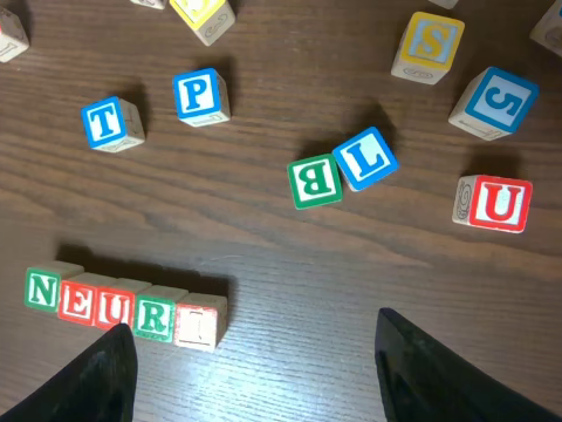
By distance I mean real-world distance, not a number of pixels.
distance from the spot at 343,82 to the spot at 509,53 is roughly 10 cm
Looking through the camera, the spot at 343,82 is about 27 cm away.
The distance between the lens and the spot at 481,161 is 26 cm.
The spot at 509,53 lies at roughly 26 cm from the camera.
